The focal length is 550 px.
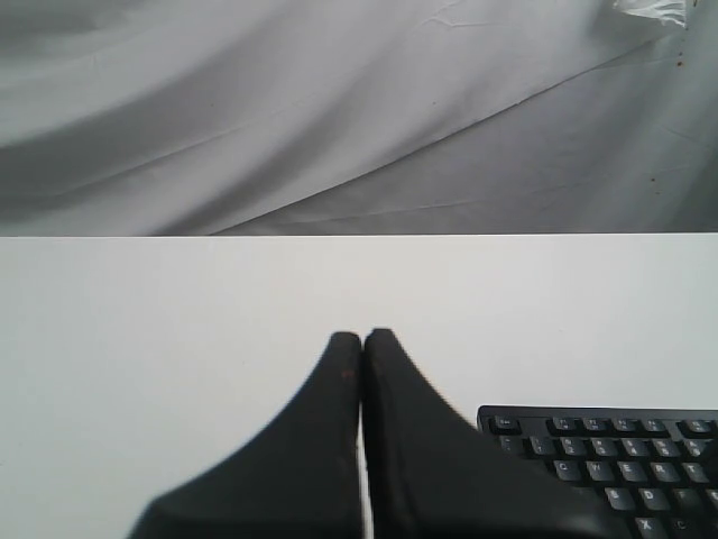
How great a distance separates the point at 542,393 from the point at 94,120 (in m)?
0.912

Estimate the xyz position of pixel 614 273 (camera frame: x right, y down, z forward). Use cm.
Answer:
(25.2, 2.8, 54.5)

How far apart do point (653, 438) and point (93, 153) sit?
101.2cm

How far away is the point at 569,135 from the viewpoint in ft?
3.578

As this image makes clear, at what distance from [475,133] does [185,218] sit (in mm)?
611

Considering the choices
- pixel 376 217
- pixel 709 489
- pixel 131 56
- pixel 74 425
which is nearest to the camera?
pixel 709 489

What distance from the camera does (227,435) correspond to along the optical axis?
14.50 inches

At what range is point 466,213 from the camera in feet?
3.891

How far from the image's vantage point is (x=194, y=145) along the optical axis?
1.071 meters

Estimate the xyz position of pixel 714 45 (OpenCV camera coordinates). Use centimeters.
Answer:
(63.8, -35.6, 99.6)

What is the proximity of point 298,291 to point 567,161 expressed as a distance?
0.796 metres

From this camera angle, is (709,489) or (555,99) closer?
(709,489)

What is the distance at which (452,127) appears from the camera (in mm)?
1084

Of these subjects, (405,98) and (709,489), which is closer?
(709,489)

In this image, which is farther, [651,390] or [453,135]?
[453,135]

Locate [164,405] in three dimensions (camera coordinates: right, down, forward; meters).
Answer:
(-0.136, 0.114, 0.393)

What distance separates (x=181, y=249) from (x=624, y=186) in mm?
923

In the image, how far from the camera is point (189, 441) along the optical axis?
364 mm

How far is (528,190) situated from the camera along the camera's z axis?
1157mm

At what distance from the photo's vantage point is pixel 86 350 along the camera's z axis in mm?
448

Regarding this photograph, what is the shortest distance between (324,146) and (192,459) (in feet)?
2.693

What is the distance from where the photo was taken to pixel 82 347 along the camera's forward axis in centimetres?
45.1

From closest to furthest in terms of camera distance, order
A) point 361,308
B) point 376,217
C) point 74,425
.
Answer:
point 74,425 < point 361,308 < point 376,217
